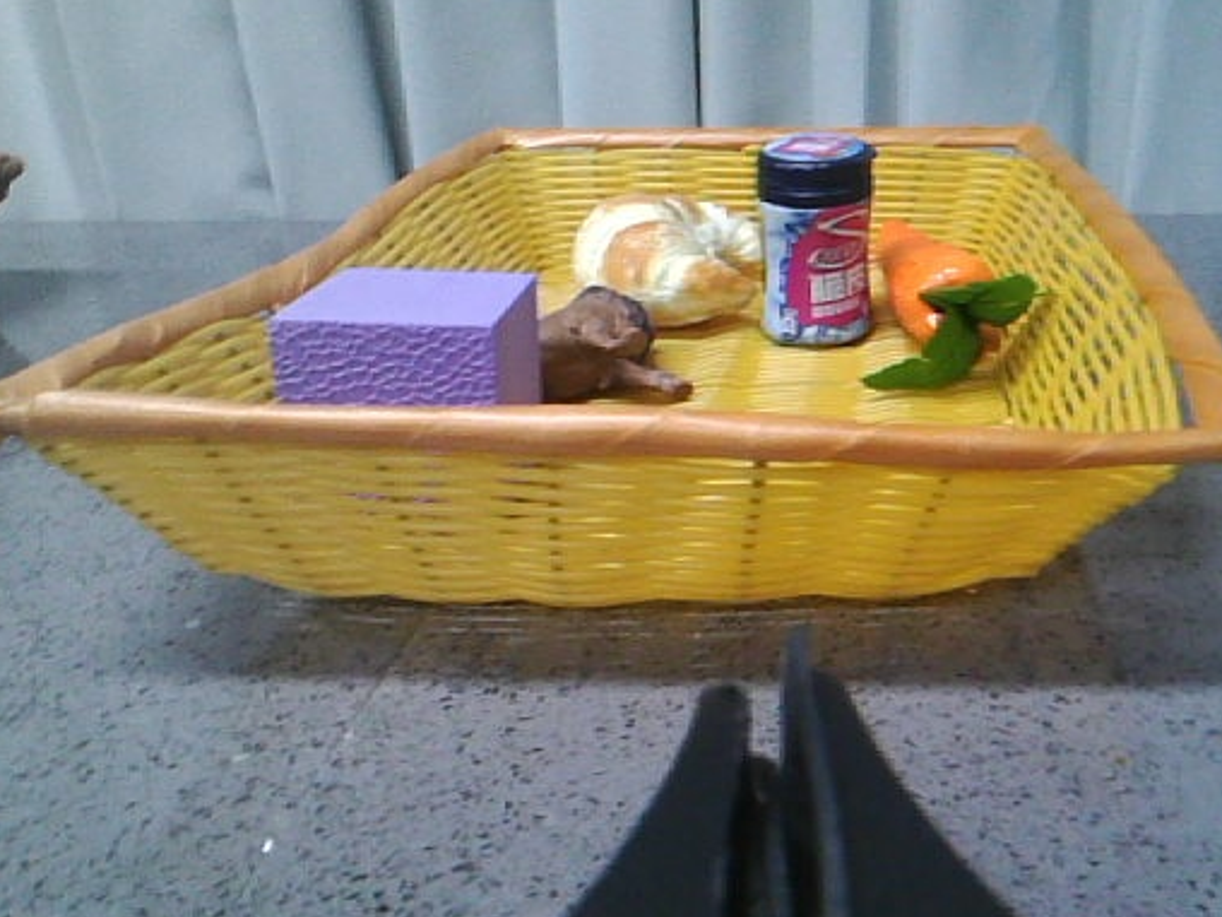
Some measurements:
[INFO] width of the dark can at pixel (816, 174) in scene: 4.1 centimetres
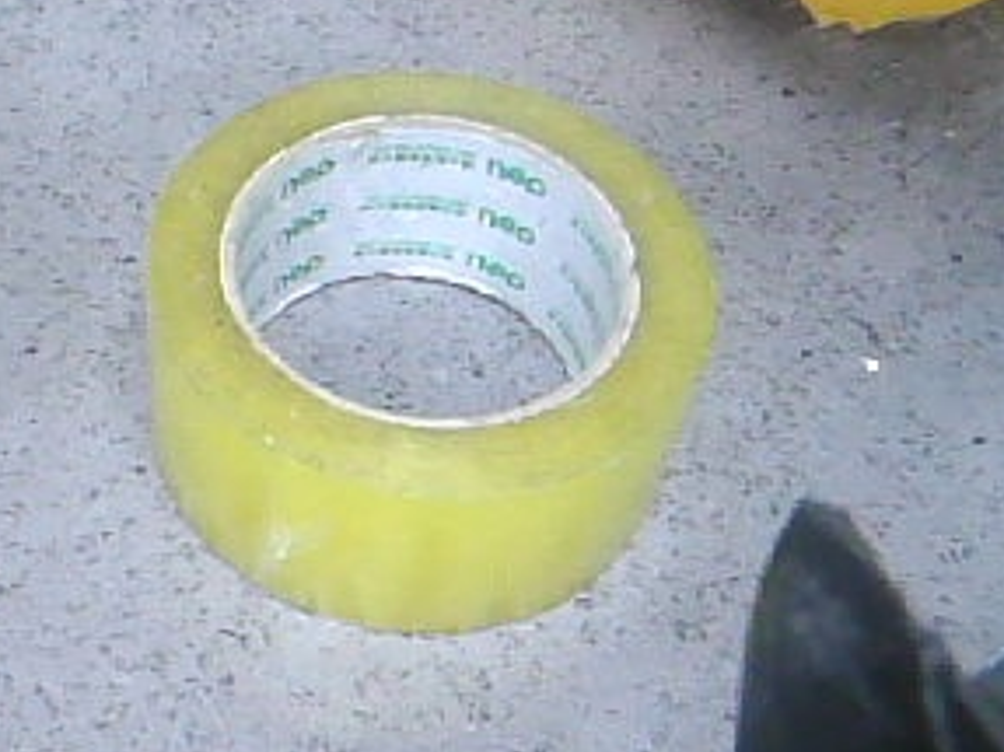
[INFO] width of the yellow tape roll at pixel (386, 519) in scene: 10.3 centimetres
